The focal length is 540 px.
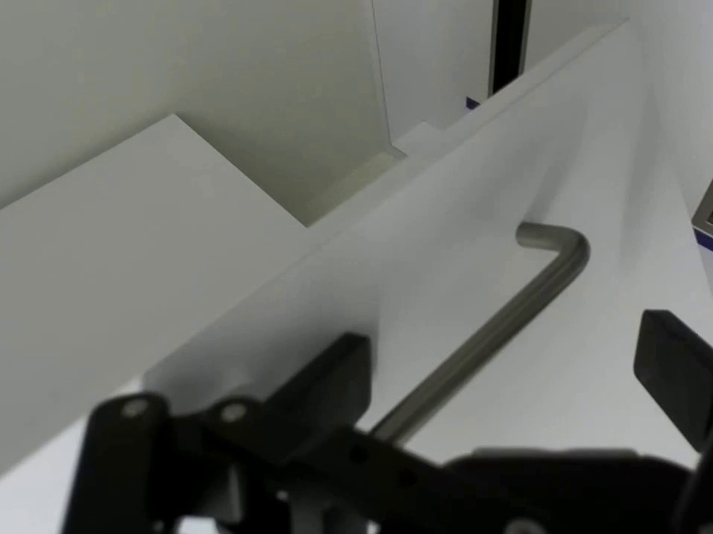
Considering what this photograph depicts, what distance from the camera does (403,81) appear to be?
1.089m

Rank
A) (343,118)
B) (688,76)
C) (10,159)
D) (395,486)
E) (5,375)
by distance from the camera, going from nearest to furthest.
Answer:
(395,486)
(5,375)
(688,76)
(10,159)
(343,118)

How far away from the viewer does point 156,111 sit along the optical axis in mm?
828

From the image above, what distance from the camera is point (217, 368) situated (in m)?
0.127

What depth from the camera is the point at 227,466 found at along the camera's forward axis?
0.333 feet

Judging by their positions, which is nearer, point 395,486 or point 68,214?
point 395,486

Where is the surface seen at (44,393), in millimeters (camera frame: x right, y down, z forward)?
(-312, 127, 563)

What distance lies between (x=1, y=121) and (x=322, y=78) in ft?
1.659

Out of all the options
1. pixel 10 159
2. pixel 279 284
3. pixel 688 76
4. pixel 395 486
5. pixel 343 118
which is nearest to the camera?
pixel 395 486

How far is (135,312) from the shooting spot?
604 mm

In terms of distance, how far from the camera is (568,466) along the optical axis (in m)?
0.091

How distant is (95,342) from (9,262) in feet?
0.657

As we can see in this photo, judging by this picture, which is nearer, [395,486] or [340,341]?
[395,486]

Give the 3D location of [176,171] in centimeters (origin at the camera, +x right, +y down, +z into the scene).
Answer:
(-23.9, -12.7, 73.9)

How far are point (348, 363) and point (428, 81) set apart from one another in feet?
3.422

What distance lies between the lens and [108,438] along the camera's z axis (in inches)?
3.82

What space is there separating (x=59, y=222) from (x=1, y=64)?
19.4cm

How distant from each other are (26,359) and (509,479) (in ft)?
2.070

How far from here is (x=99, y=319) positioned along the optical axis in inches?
23.92

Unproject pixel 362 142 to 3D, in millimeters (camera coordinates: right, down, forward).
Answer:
(14, -266, 1159)

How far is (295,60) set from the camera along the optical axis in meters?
0.936

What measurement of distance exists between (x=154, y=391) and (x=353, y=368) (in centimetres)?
4.5

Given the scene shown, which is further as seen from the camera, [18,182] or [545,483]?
[18,182]
